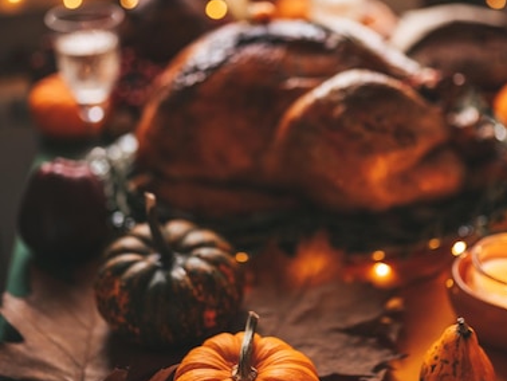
Check which of the small yellow gourd near 458,374 and the red apple near 63,211 is farther from the camera.
Comparing the red apple near 63,211 and the small yellow gourd near 458,374, the more distant object is the red apple.
I'd like the distance from the camera to the green striped pumpkin near 168,283. (in centimetres)
The depth of the green striped pumpkin near 168,283 is 89.9 cm.
Determine the additional camera distance of the surface at 439,95 over the surface at 43,377. (in centimetres)
The extra depth of the surface at 439,95 over the surface at 43,377 is 16.3 cm.
Work out how far the surface at 79,323 is from the camera's viewpoint. (in centimetres)
Relative to the camera, the surface at 79,323 sits at a depth of 93.2 cm.
How far does the surface at 330,328 lie from the point of view of this shot in centimetres?
Judging by eye, the surface at 330,328 is 91.4 cm from the camera.
